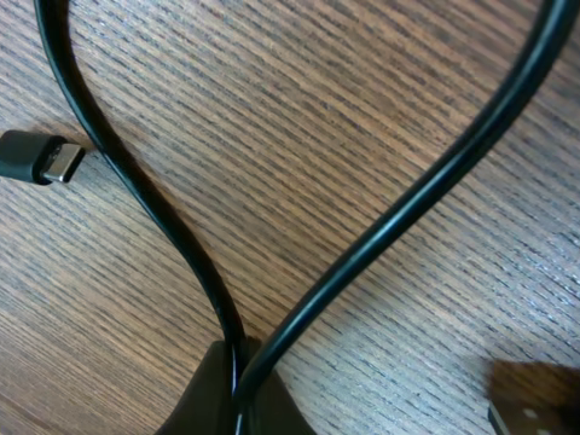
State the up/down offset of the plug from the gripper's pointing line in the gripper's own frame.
1.9 in up
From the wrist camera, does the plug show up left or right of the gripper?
left
